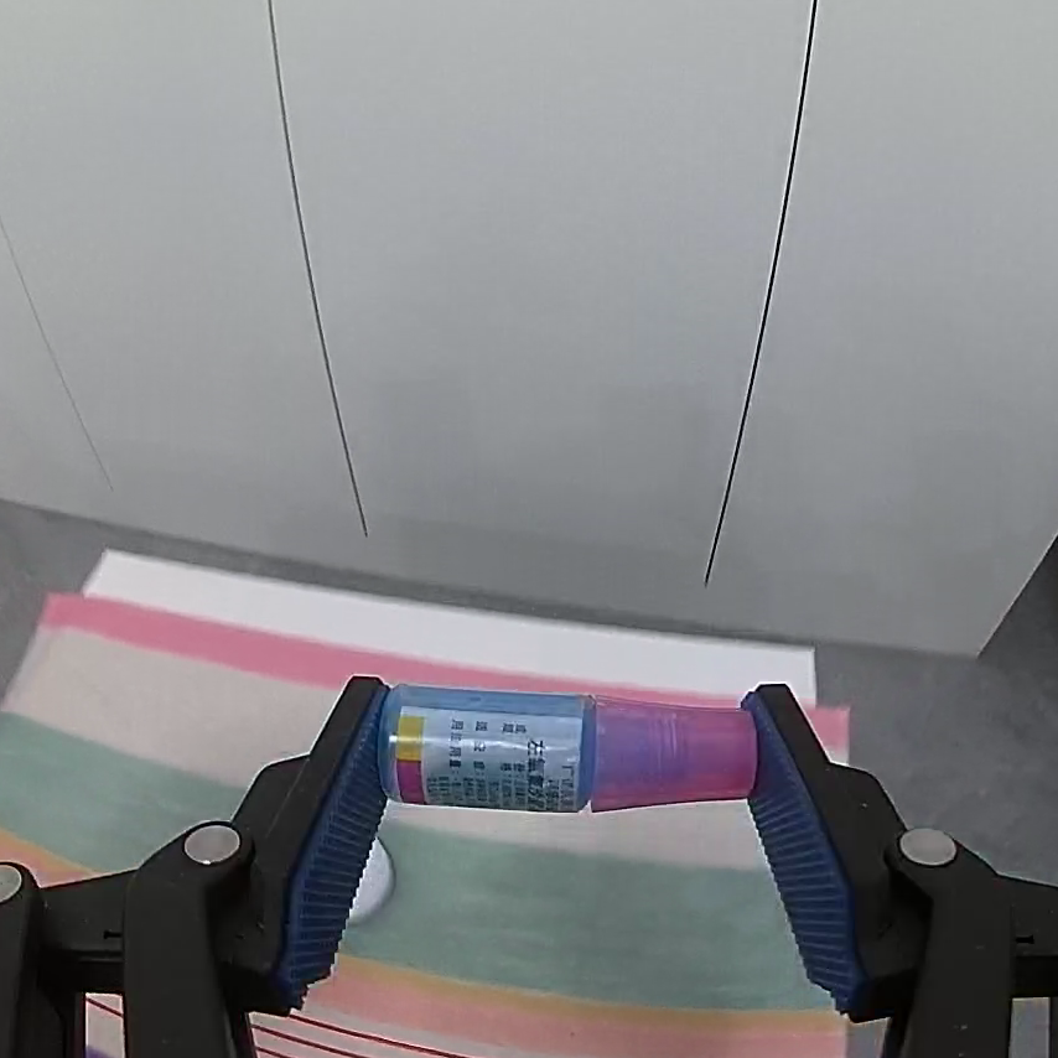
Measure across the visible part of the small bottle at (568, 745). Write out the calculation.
Physical span ≈ 1.6 cm
Edge pixels: (565, 811), (571, 694)
Span in pixels = sqrt((571 - 565)^2 + (811 - 694)^2) = 117 px
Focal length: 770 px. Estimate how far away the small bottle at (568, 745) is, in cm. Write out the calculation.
Distance from the camera = focal length * physical span / span in pixels = 770 * 1.6 / 117 = 10.5 cm
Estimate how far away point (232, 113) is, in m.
0.621
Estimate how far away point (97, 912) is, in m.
0.061
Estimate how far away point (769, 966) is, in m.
0.344
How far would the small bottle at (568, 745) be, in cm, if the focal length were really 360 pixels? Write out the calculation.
Distance from the camera = focal length * physical span / span in pixels = 360 * 1.6 / 117 = 4.9 cm
